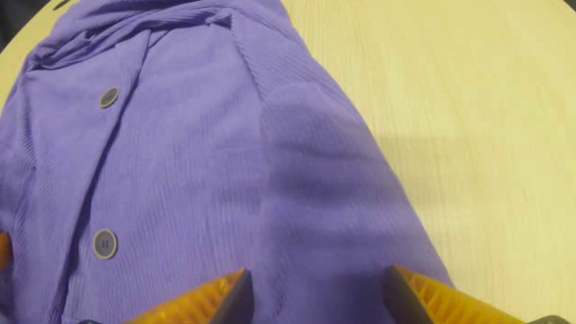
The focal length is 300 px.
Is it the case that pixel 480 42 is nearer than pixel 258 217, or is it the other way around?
pixel 258 217

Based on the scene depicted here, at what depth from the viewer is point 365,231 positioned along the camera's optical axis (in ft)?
0.468

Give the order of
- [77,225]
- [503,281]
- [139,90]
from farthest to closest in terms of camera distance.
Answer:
1. [139,90]
2. [77,225]
3. [503,281]

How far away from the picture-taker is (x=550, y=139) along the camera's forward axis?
0.161 meters

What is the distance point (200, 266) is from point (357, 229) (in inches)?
3.47

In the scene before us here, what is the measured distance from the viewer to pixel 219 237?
0.153m

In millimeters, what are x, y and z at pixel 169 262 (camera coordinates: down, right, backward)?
(65, -69, -149)

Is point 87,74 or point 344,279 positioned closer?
point 344,279

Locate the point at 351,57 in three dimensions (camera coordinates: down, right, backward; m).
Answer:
(-0.095, 0.049, -0.216)

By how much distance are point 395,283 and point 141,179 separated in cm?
16.3

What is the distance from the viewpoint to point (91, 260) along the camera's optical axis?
153 millimetres

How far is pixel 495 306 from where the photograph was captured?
11.9 centimetres

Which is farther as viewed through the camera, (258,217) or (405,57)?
(405,57)

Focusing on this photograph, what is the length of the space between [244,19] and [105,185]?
0.182 metres

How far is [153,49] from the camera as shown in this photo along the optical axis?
23.1 cm

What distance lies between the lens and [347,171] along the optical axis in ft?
0.512

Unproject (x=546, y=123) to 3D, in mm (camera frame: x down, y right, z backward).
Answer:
(-36, 209, -168)

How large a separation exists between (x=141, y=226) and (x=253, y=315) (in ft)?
0.293

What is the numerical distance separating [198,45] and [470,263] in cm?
27.2

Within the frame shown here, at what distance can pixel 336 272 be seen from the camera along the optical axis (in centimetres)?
13.5

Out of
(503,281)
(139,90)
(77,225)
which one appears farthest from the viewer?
(139,90)

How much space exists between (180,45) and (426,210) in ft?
0.794

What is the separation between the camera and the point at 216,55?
0.218 m
